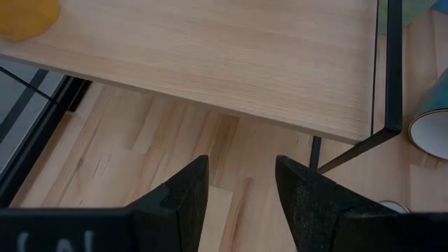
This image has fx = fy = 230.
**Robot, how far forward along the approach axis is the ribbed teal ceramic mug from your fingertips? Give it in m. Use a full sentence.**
In the pointing direction, the distance still to close between the jaws and the ribbed teal ceramic mug is 0.192 m.

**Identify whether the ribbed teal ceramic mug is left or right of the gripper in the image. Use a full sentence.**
Measured against the claw, the ribbed teal ceramic mug lies right.

